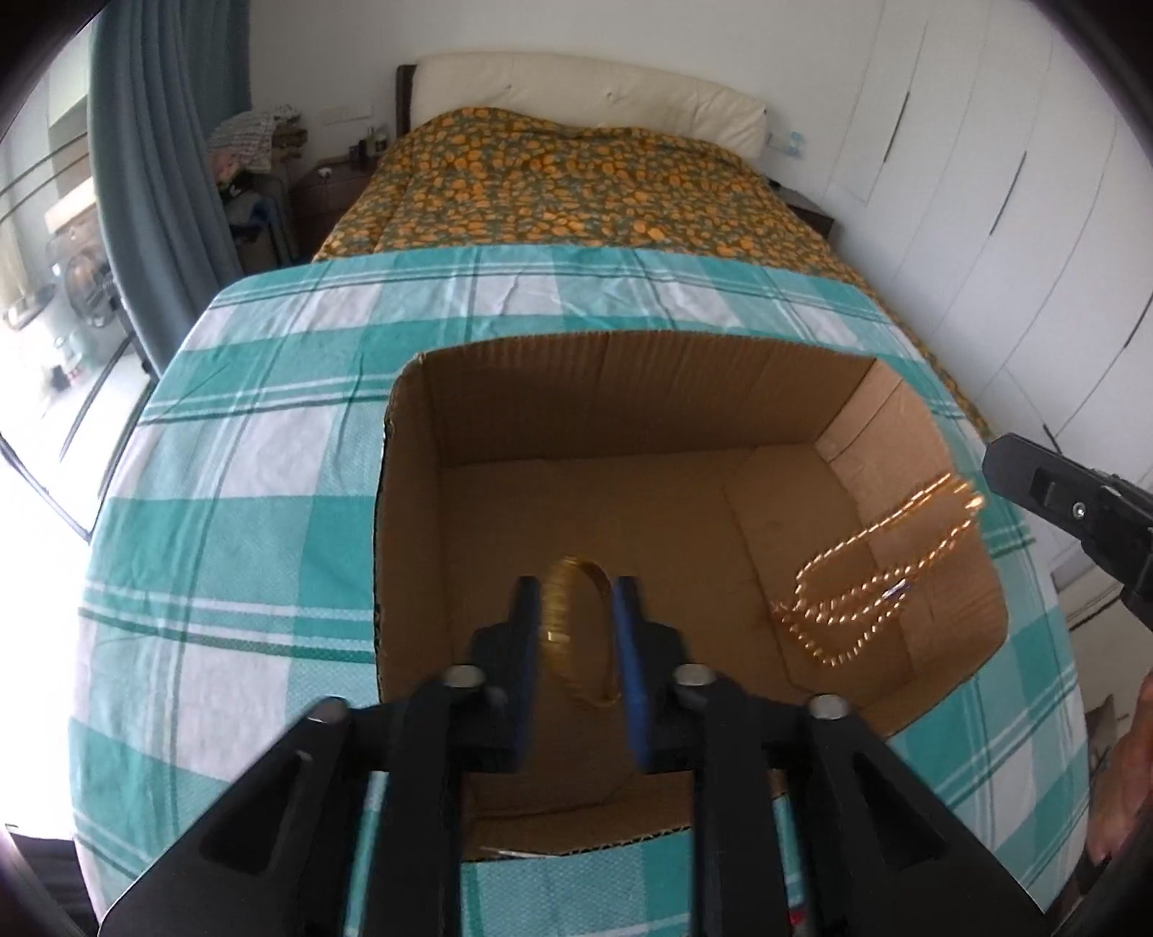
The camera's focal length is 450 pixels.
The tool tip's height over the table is 91 millimetres.
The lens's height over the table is 217 millimetres.
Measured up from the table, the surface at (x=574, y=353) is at 87 millimetres.
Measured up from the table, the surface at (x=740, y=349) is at 89 millimetres.
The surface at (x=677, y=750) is 146 millimetres above the table.
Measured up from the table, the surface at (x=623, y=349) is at 88 millimetres.
